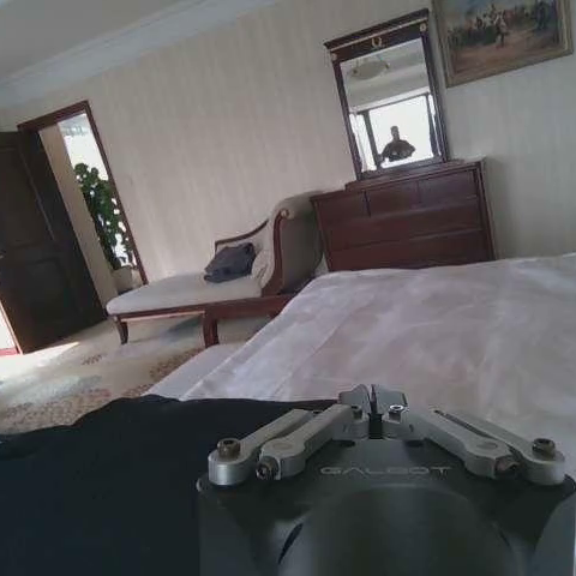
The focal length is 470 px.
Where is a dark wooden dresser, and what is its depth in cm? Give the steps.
Pixel: (425, 216)
Edge pixels: (322, 234), (487, 208)
Size in pixels = sqrt((487 - 322)**2 + (234 - 208)**2) = 167 px
Real size ~ 112.3 cm
Distance from the camera = focal length * real size / size in pixels = 470 * 112.3 / 167 = 316.1 cm
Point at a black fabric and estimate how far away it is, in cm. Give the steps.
Pixel: (233, 263)
Edge pixels: (205, 270), (255, 256)
Size in pixels = sqrt((255 - 205)**2 + (270 - 256)**2) = 52 px
Real size ~ 41.0 cm
Distance from the camera = focal length * real size / size in pixels = 470 * 41.0 / 52 = 370.6 cm
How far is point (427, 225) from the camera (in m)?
3.073
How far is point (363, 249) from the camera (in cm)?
326.5
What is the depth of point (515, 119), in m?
3.154
